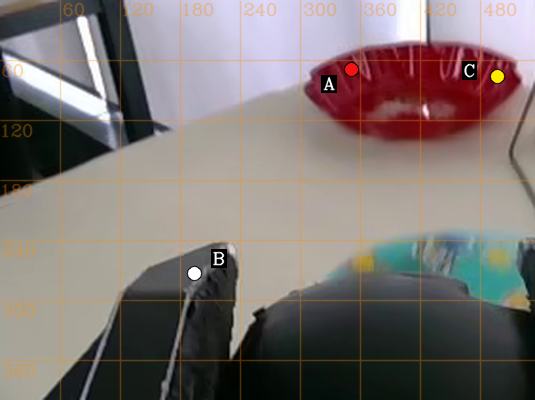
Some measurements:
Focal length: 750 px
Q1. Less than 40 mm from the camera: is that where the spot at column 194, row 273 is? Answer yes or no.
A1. No

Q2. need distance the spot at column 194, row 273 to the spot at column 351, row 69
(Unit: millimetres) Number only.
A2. 885

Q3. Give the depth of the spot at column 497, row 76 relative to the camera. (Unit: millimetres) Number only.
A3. 846

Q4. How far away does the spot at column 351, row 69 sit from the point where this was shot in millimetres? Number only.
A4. 942

